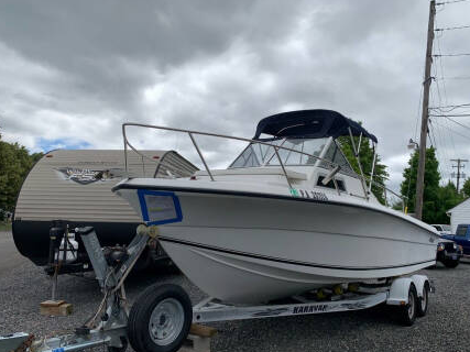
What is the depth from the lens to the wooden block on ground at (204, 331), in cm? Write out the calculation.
Opposite edges: (190, 327), (216, 333)
Real size across the line of sight ≈ 23.9 cm
Apparent size = √((216 − 190)² + (333 − 327)²) = 27 px
Focal length ≈ 380 px
Distance = focal length × real size ÷ apparent size = 380 × 23.9 ÷ 27 = 336.4 cm
